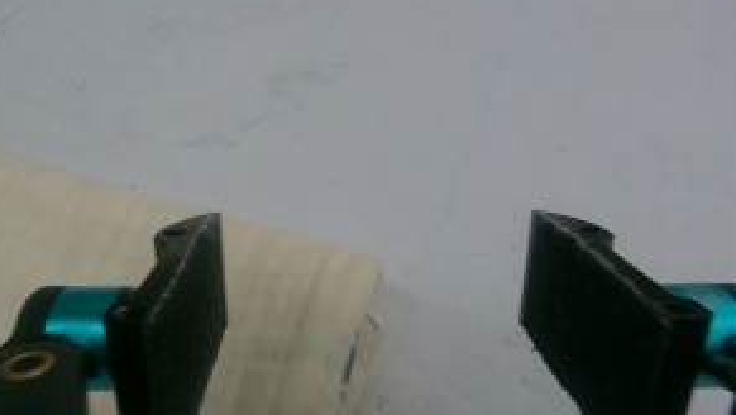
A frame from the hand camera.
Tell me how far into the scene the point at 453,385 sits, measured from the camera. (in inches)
5.6 in.
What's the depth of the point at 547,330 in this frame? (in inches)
3.9 in.
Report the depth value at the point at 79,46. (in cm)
21.9 cm.
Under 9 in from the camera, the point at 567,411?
Yes.
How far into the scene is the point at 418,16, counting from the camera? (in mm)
242 mm.
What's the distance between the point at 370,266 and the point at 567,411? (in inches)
2.5 in.
